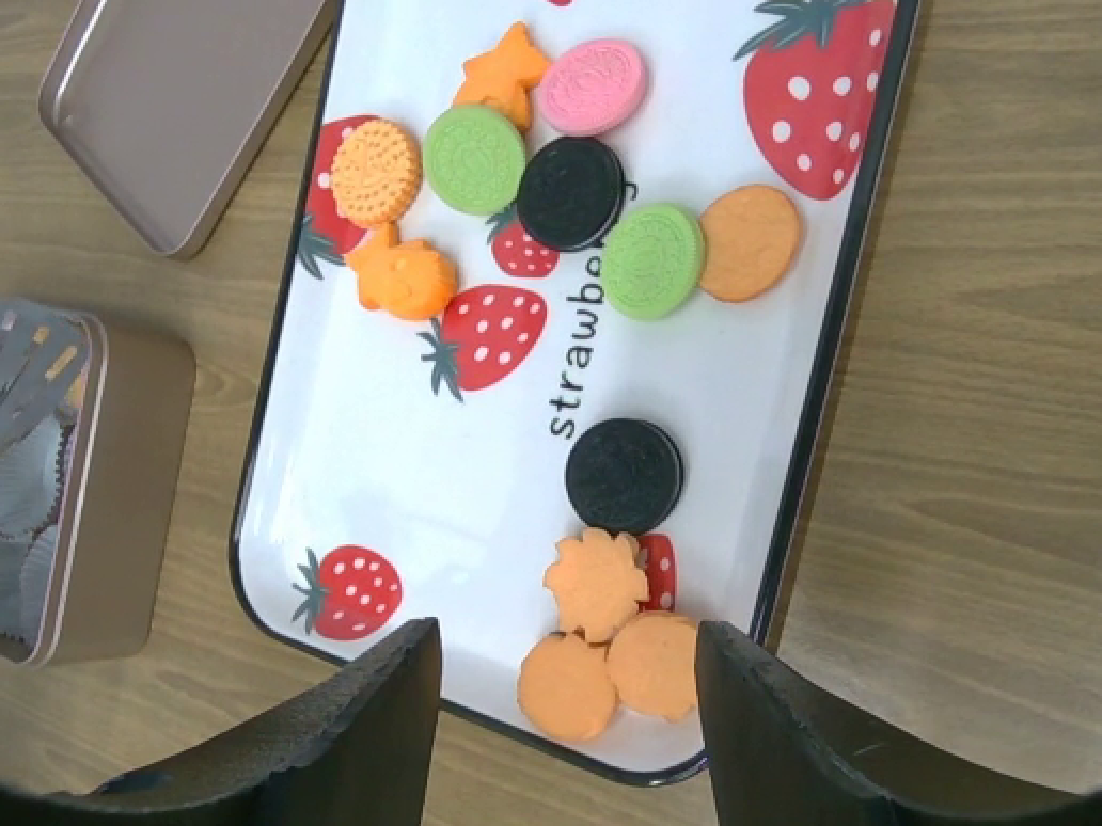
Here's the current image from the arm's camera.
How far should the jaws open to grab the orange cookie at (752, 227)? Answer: Around 1.3 inches, I'd say.
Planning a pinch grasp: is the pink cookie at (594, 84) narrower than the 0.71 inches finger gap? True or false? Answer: false
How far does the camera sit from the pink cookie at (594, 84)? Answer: 12.9 inches.
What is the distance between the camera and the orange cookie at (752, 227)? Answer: Approximately 11.8 inches.
